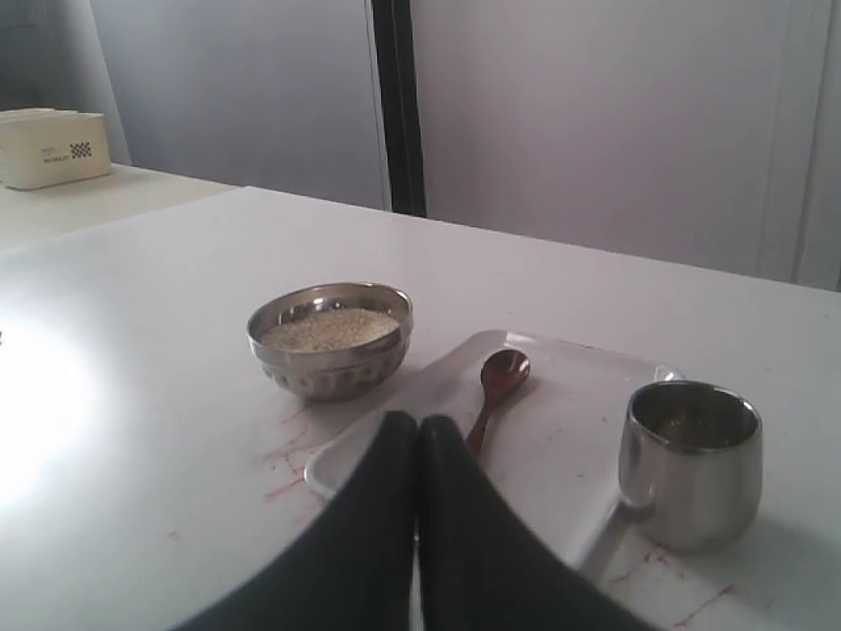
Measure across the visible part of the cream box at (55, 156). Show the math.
Actual size ≈ 19.6 cm
Edge pixels: (55, 109), (55, 184)
Apparent size = 184 - 109 = 75 px
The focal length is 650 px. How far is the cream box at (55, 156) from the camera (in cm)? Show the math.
Depth = focal length * actual size / apparent size = 650 * 19.6 / 75 = 169.9 cm
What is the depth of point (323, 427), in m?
0.517
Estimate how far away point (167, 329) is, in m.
0.729
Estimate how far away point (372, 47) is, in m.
1.401
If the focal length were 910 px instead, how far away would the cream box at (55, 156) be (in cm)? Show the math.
Depth = focal length * actual size / apparent size = 910 * 19.6 / 75 = 237.8 cm
